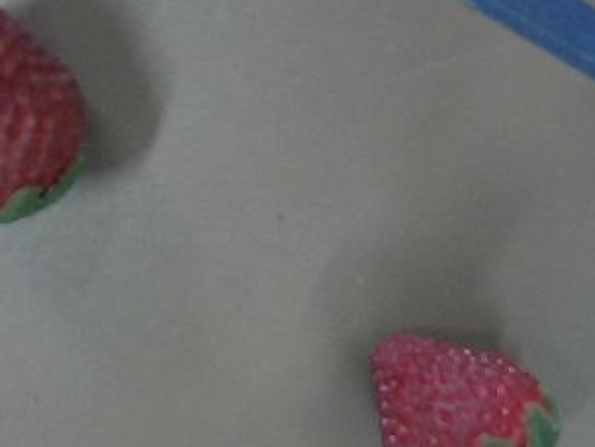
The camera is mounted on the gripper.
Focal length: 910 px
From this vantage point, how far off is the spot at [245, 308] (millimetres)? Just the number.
176

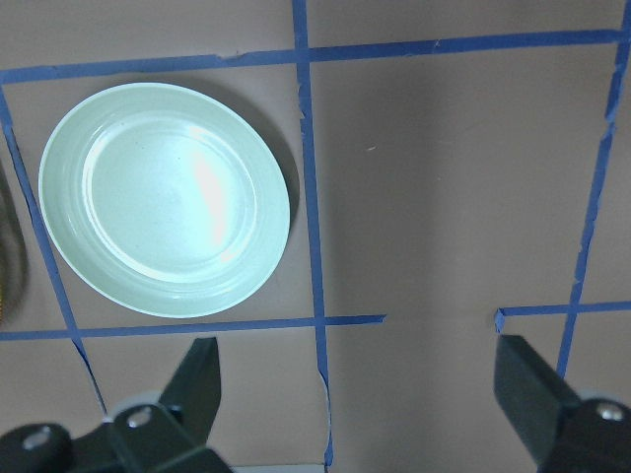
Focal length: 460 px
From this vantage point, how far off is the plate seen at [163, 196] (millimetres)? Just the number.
381

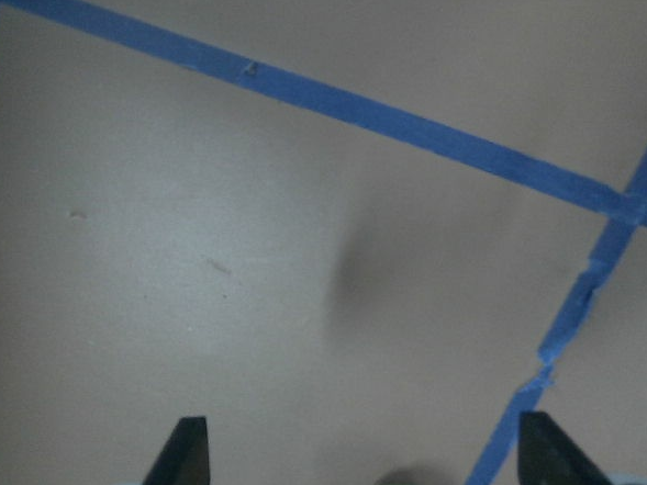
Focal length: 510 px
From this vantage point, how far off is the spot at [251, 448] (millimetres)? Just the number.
216

